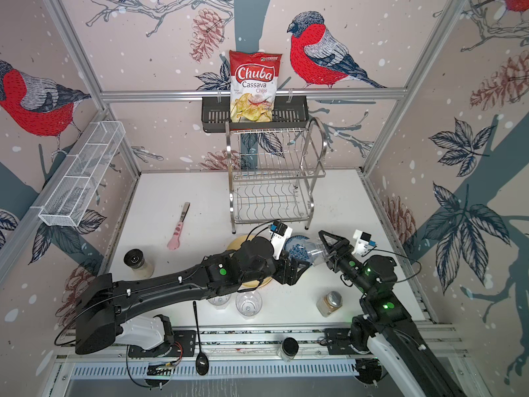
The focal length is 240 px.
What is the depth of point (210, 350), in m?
0.737
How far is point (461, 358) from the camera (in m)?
0.724
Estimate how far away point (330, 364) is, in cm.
71.2
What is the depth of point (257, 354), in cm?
73.4
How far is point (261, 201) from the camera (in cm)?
103.8
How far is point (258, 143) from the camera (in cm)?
116.6
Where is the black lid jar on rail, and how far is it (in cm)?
(290, 347), 65.2 cm
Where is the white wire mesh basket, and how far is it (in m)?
(81, 172), 0.803 m
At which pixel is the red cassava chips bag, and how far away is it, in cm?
(254, 75), 84.2 cm
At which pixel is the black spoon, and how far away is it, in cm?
(202, 366), 70.7 cm
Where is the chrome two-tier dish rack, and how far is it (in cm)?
(274, 181), 111.9 cm
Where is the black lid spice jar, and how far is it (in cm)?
(134, 258), 81.2 cm
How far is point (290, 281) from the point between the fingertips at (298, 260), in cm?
9.7
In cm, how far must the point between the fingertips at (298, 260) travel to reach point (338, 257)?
10.8
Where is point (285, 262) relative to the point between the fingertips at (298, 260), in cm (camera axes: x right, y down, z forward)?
-5.5, -2.1, -9.5
